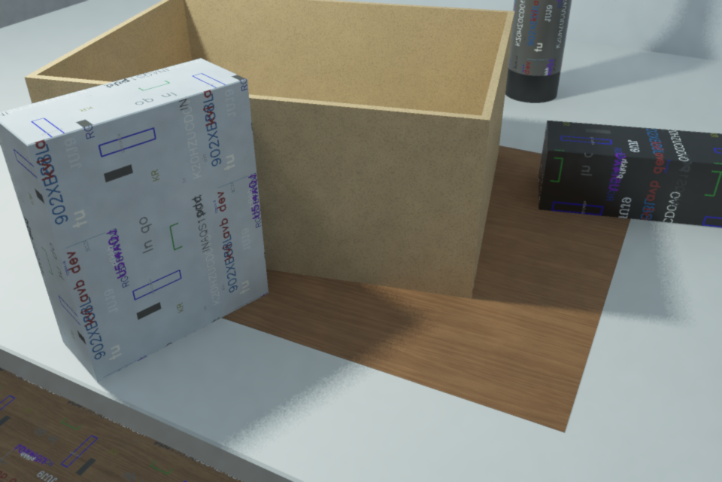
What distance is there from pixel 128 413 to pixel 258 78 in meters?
0.489

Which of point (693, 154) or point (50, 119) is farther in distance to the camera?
point (693, 154)

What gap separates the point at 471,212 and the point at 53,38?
99.1 cm

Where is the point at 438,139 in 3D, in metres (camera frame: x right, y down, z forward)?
(0.060, -0.079, 0.545)

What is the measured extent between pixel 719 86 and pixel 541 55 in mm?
301

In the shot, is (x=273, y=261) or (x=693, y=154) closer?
(x=273, y=261)

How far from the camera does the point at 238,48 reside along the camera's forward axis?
2.836 feet

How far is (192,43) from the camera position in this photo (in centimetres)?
87.6

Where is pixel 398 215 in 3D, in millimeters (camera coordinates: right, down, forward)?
(31, -22, 591)

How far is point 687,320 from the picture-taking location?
594 millimetres

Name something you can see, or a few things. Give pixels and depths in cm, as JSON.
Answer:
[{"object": "box", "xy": [141, 208], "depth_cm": 49.9}]

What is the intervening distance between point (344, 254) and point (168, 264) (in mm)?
160

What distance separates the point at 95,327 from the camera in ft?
1.688

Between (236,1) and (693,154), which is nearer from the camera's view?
(693,154)

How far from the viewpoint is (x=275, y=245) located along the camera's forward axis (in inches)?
25.23

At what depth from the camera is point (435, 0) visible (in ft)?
4.273

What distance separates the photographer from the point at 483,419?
0.504 meters

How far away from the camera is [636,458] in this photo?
475mm
